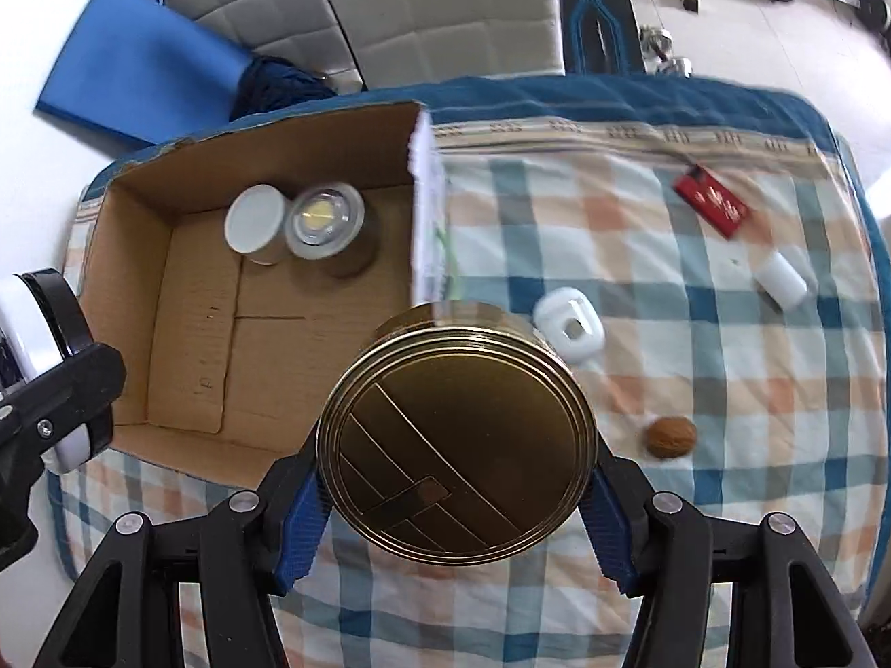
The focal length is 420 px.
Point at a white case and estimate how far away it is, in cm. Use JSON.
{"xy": [570, 332], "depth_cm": 29.7}
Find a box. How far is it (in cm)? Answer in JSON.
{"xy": [138, 284], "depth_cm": 35.3}
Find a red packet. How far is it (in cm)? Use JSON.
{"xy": [710, 199], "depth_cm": 30.1}
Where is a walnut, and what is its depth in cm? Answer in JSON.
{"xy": [671, 437], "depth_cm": 26.1}
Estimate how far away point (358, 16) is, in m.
0.590
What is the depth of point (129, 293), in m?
0.340
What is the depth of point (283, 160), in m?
0.315
